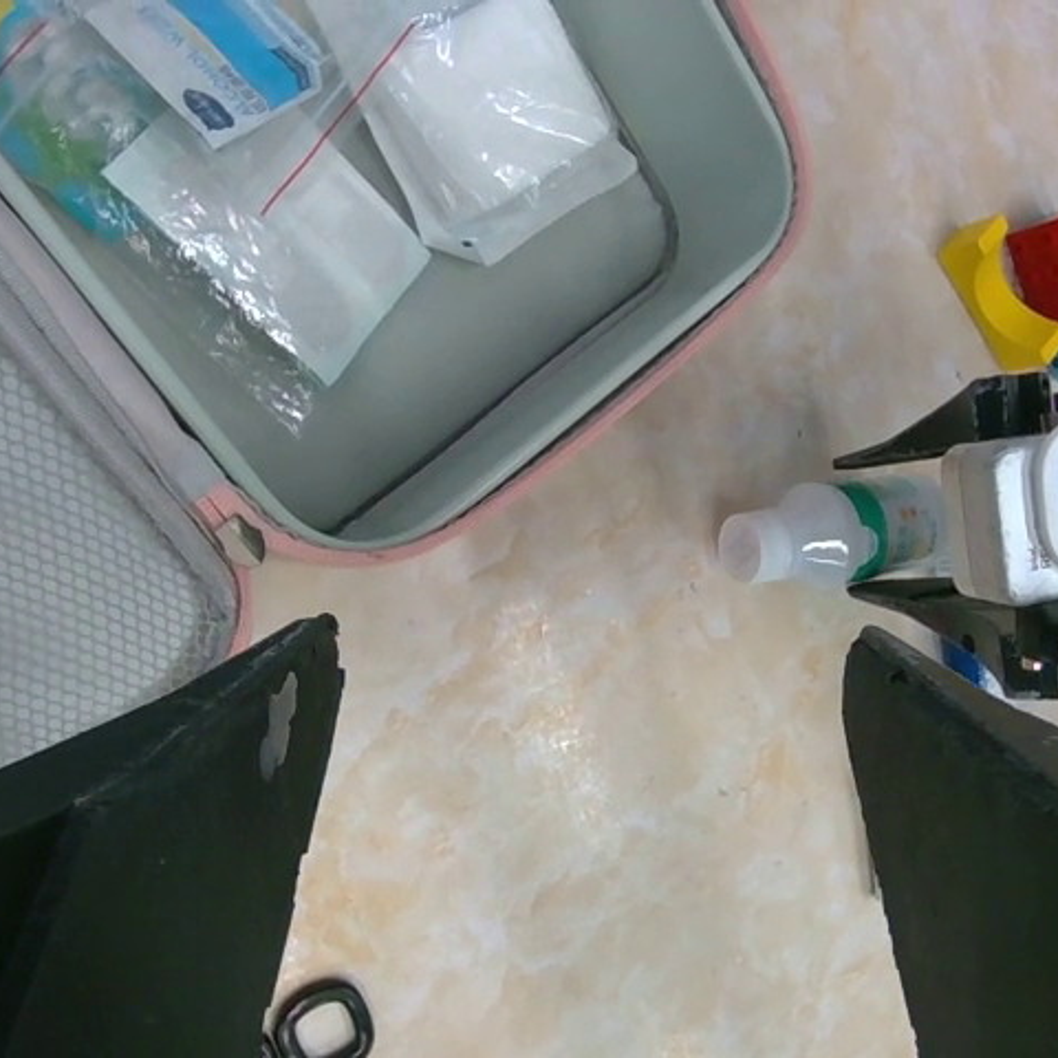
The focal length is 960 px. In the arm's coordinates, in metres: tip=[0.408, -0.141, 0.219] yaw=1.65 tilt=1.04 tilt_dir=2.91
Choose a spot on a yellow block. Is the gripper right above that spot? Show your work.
Yellow block: pixel (1023, 336)
Going straight down, the gripper lands at: (316, 633)
Error right in the picture ≈ 0.344 m
Error up in the picture ≈ 0.148 m
Picture right, in the arm's axes = (cos(yaw), sin(yaw)) = (cos(1.65), sin(1.65)) = (-0.079, 0.997)
Picture up, in the arm's axes = (-sin(yaw), cos(yaw)) = (-0.997, -0.079)
Move = error right × picture right + error up × picture up = 0.344 × (-0.079, 0.997) + 0.148 × (-0.997, -0.079) = (-0.175, 0.331) m
Goal = tip + move = (0.408, -0.141) + (-0.175, 0.331) = (0.233, 0.190) m
Length of the move = √((-0.175)² + 0.331²) = 0.374 m
Lined up (within 0.02 m)? 0.374 ≥ 0.02, so no
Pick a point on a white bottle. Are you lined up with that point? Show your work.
White bottle: pixel (849, 530)
Going straight down, the gripper lands at: (316, 633)
Error right in the picture ≈ 0.202 m
Error up in the picture ≈ 0.041 m
Picture right, in the arm's axes = (cos(yaw), sin(yaw)) = (cos(1.65), sin(1.65)) = (-0.079, 0.997)
Picture up, in the arm's axes = (-sin(yaw), cos(yaw)) = (-0.997, -0.079)
Move = error right × picture right + error up × picture up = 0.202 × (-0.079, 0.997) + 0.041 × (-0.997, -0.079) = (-0.057, 0.198) m
Goal = tip + move = (0.408, -0.141) + (-0.057, 0.198) = (0.351, 0.057) m
Length of the move = √((-0.057)² + 0.198²) = 0.206 m
Lined up (within 0.02 m)? 0.206 ≥ 0.02, so no
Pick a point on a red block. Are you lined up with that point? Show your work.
Red block: pixel (1056, 258)
Going straight down, the gripper lands at: (316, 633)
Error right in the picture ≈ 0.358 m
Error up in the picture ≈ 0.187 m
Picture right, in the arm's axes = (cos(yaw), sin(yaw)) = (cos(1.65), sin(1.65)) = (-0.079, 0.997)
Picture up, in the arm's axes = (-sin(yaw), cos(yaw)) = (-0.997, -0.079)
Move = error right × picture right + error up × picture up = 0.358 × (-0.079, 0.997) + 0.187 × (-0.997, -0.079) = (-0.215, 0.342) m
Goal = tip + move = (0.408, -0.141) + (-0.215, 0.342) = (0.193, 0.201) m
Length of the move = √((-0.215)² + 0.342²) = 0.404 m
Lined up (within 0.02 m)? 0.404 ≥ 0.02, so no
